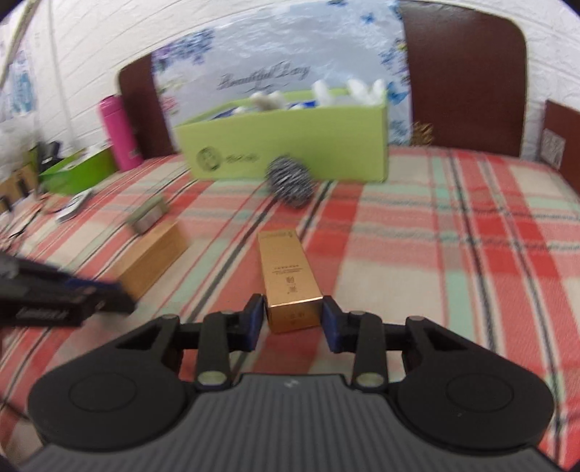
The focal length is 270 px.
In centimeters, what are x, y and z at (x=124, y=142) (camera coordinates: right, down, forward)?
(-40.0, -22.2, 53.3)

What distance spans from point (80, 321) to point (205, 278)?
0.367 feet

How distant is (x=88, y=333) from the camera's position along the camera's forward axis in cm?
17.3

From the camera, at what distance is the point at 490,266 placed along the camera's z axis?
0.567 feet

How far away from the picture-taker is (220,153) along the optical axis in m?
0.339

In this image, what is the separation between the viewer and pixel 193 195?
0.344 metres

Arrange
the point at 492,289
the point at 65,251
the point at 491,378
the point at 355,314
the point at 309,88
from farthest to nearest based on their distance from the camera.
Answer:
the point at 309,88 > the point at 65,251 > the point at 492,289 > the point at 355,314 > the point at 491,378

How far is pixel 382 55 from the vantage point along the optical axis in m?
0.322

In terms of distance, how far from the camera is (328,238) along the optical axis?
233 millimetres

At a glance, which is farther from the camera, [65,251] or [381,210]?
[65,251]

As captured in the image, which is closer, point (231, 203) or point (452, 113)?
point (231, 203)

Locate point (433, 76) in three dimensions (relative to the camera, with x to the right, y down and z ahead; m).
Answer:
(0.215, -0.238, 0.313)

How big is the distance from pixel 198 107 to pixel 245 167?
24.9cm

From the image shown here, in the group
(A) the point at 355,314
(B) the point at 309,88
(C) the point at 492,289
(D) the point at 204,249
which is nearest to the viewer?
(A) the point at 355,314

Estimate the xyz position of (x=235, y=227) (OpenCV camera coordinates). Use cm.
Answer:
(-5.6, -0.7, 26.7)

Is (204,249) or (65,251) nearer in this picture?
(204,249)

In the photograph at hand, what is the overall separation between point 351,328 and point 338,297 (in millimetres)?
86

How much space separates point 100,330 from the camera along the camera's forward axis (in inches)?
6.94

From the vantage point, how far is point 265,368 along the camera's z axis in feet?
0.472

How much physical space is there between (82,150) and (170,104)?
0.472 m

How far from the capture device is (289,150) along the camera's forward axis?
302 mm

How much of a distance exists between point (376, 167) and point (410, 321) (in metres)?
0.224

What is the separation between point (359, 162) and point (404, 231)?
0.324ft
